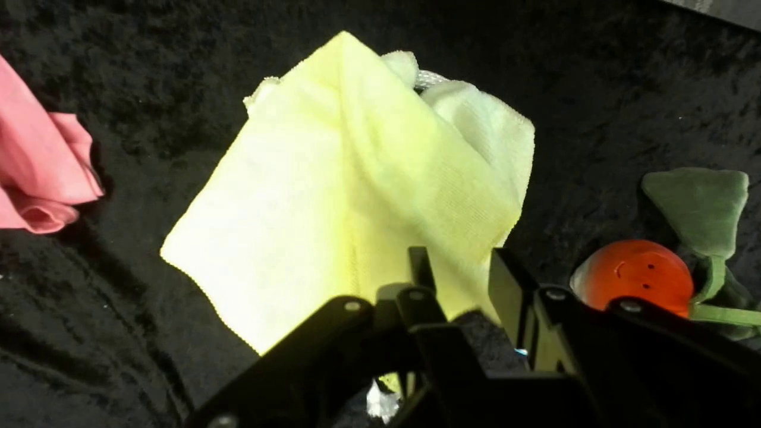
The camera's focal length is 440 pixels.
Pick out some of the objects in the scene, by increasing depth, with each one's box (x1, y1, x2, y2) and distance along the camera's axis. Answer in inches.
yellow cloth: [161, 33, 533, 353]; 9.9 in
pink cloth: [0, 56, 103, 234]; 11.2 in
green fabric leaf: [642, 168, 749, 260]; 12.2 in

